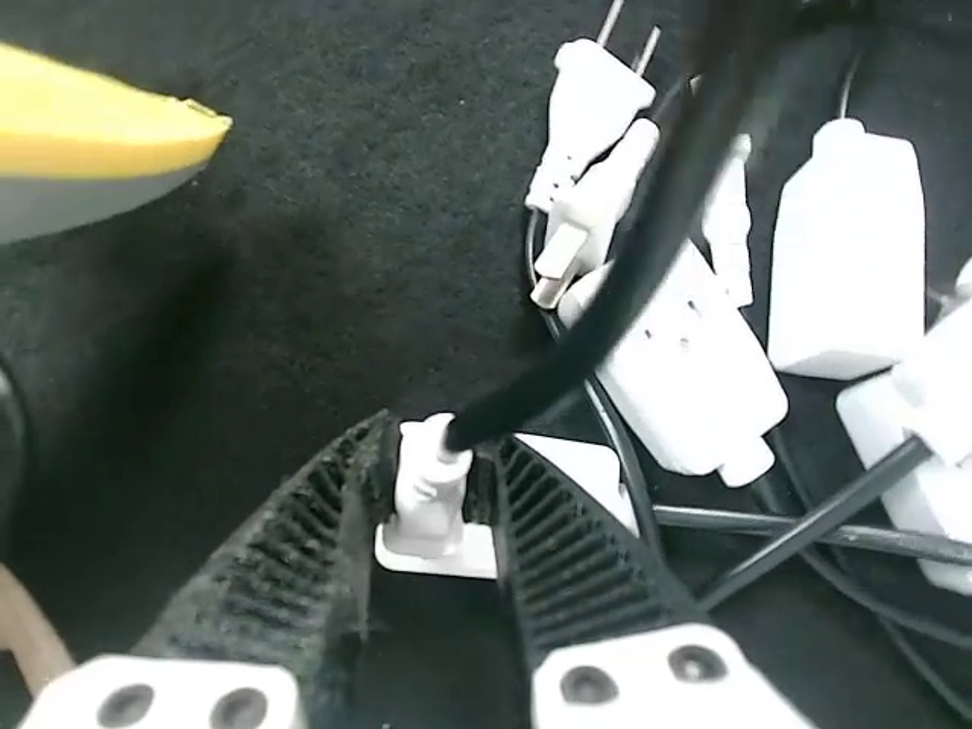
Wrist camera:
Actual length of the squarer white block @ <846, 251>, please.
Options: 8.3 cm | 5.5 cm
5.5 cm

Which is at a greater distance from the camera, the loose plug @ <596, 88> or the white two-prong plug @ <430, 503>?
Options: the loose plug | the white two-prong plug
the loose plug

From the camera, how far is the squarer white block @ <846, 251>?
Options: 13.9 cm | 8.2 cm
13.9 cm

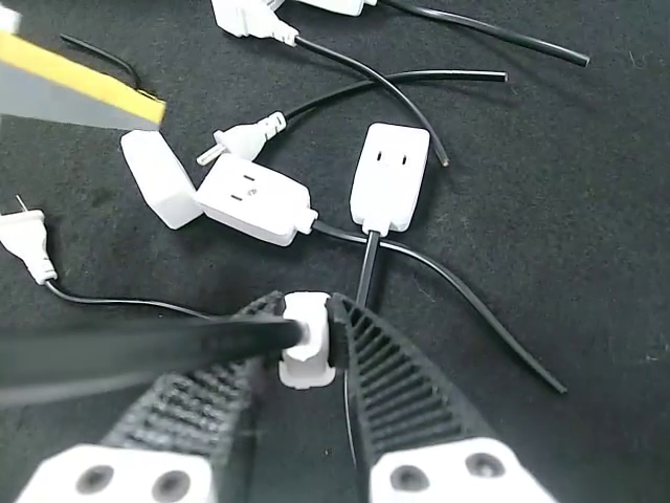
Which is at a greater distance from the camera, the sockets @ <391, 176> or the plug @ <308, 351>?
Options: the sockets | the plug
the sockets

